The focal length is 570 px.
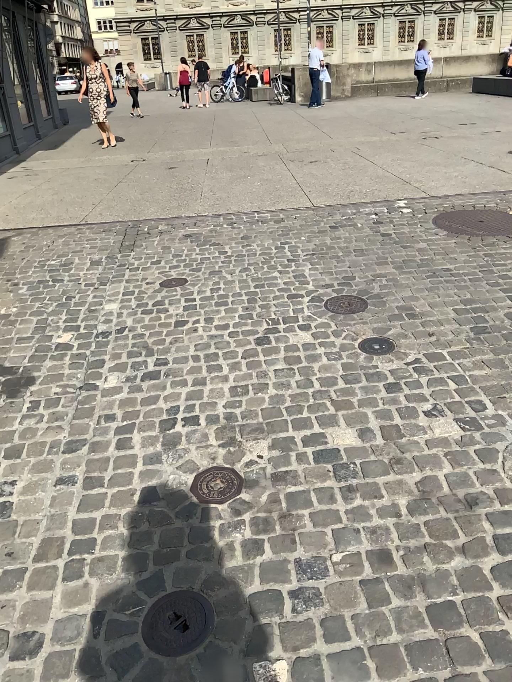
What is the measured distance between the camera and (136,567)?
1.81 m

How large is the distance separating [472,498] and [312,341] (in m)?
1.26

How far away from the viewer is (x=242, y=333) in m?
3.14

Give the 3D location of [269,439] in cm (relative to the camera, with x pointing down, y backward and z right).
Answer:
(44, -233, 6)

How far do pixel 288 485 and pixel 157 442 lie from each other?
0.60 meters

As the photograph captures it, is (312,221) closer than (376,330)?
No

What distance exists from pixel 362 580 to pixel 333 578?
9 cm

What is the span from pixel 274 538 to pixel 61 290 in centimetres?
254

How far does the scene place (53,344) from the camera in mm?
3162

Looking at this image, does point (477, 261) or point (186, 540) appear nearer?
point (186, 540)

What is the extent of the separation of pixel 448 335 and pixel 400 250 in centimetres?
125

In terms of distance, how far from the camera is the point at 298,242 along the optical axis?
4352 millimetres

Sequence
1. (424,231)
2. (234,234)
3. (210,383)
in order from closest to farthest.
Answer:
(210,383), (424,231), (234,234)

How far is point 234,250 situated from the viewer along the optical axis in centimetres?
431

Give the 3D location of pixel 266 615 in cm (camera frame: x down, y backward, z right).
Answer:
(81, -162, 3)

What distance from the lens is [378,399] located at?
8.23 feet

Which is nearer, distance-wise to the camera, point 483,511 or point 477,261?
point 483,511

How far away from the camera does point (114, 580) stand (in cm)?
177

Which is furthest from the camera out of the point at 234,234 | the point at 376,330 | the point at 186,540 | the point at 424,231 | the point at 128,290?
the point at 234,234

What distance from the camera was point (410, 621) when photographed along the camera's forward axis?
1.58 meters

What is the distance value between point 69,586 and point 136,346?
4.94ft

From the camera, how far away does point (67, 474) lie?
222cm

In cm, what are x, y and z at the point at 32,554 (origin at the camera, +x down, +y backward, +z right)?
(73, -188, -74)
